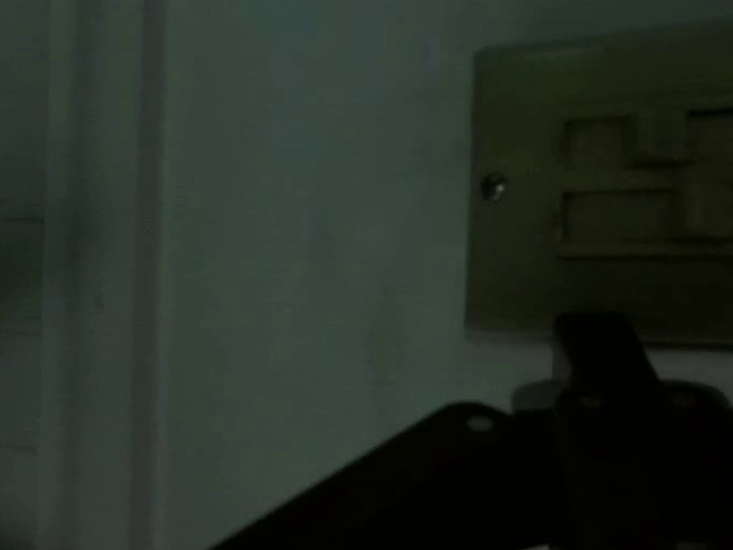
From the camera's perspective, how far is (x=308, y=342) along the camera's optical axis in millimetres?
263

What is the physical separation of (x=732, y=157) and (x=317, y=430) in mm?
158

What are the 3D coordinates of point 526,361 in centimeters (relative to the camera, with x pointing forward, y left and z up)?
(22.7, -4.7, -2.5)

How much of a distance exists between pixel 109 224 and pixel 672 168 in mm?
212

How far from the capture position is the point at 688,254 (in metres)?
0.158

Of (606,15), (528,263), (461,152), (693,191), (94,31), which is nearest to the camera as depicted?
(693,191)

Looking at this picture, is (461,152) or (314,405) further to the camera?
(314,405)

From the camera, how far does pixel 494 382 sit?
0.759ft

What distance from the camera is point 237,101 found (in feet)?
0.910

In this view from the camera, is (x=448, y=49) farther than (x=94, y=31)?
No

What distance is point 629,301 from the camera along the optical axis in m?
0.166

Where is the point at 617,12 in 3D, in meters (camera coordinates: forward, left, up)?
(0.214, -0.070, 0.073)

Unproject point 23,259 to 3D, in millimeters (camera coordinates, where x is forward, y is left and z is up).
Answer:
(327, 133, 6)

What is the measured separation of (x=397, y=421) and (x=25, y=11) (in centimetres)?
22.1

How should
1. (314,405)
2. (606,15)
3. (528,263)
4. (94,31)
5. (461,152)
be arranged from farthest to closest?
(94,31) → (314,405) → (461,152) → (606,15) → (528,263)

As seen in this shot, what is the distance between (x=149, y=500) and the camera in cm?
29.7

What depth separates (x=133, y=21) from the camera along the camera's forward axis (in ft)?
0.975

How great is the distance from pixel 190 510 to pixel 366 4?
0.183m

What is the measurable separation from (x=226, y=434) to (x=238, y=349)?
1.18 inches

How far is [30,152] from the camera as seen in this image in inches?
12.80

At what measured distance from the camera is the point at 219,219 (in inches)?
11.09

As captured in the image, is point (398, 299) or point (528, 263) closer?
point (528, 263)

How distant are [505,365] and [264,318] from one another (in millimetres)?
86
